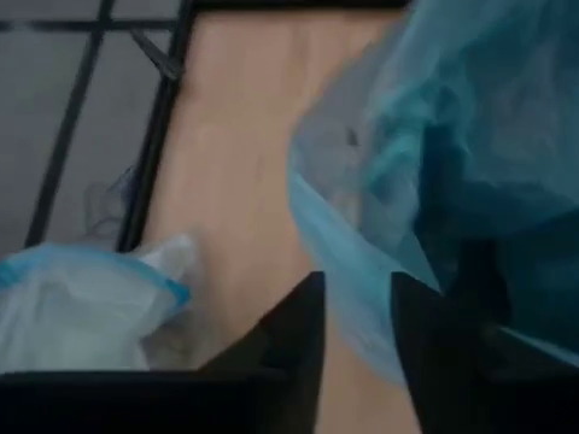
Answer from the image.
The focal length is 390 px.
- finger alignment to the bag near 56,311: Left 0.244 m, down 0.132 m.
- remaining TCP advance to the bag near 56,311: 0.189 m.
